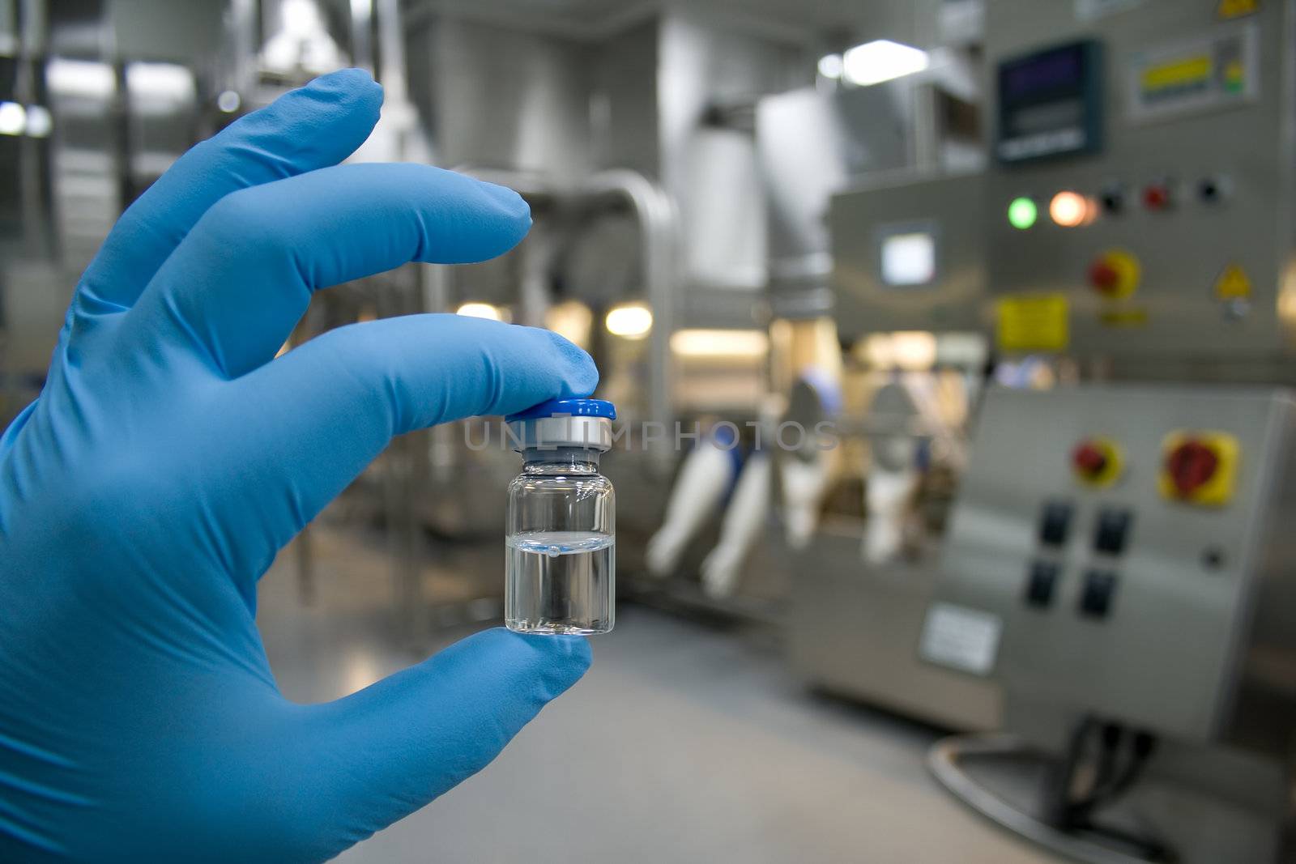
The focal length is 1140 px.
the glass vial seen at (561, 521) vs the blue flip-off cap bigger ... The glass vial
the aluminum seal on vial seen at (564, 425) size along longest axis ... 1.7 cm
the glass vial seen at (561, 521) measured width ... 1.8 cm
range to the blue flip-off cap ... 18.3 cm
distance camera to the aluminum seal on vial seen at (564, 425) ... 18.2 cm
